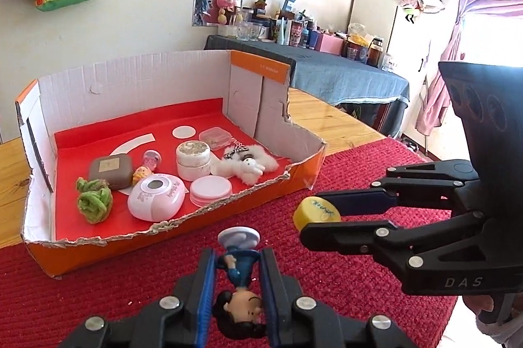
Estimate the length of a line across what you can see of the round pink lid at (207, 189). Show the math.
Physical size ≈ 4.0 cm
Opposite edges: (189, 196), (229, 182)
Size in pixels = √((229 - 189)² + (196 - 182)²) = 42 px
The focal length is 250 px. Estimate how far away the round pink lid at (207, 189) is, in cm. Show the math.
Distance = focal length × physical size / size in pixels = 250 × 4.0 / 42 = 23.8 cm
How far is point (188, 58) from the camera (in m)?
0.309
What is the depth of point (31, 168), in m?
0.170
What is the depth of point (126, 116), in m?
0.304
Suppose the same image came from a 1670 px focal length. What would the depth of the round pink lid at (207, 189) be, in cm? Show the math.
Distance = focal length × physical size / size in pixels = 1670 × 4.0 / 42 = 159.0 cm
